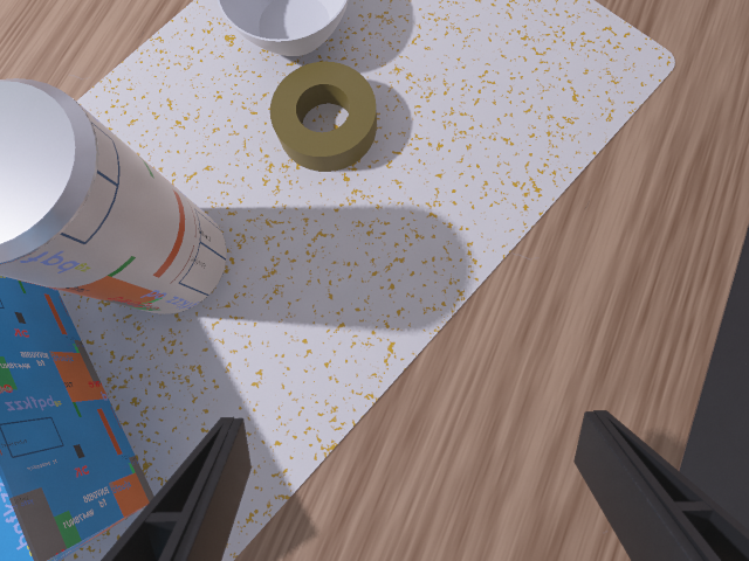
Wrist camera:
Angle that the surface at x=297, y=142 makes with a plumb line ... 90°
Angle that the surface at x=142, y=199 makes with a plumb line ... 0°
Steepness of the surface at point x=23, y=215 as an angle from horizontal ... 0°
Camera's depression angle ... 78°
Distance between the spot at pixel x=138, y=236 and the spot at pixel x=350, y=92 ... 0.150 metres
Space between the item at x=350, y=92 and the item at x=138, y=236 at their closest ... 0.060 metres
